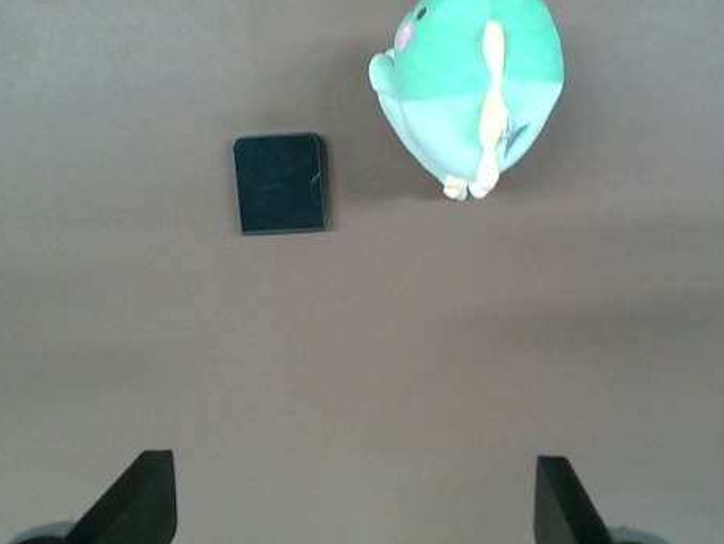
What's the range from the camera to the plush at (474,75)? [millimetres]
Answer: 333 millimetres
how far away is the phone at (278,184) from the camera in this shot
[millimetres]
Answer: 528 millimetres
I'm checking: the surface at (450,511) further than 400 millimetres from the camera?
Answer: Yes
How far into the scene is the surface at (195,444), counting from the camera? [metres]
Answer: 0.602 metres
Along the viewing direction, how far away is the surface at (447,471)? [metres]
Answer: 0.604 metres
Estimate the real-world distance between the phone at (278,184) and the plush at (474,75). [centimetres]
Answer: 23.9 centimetres
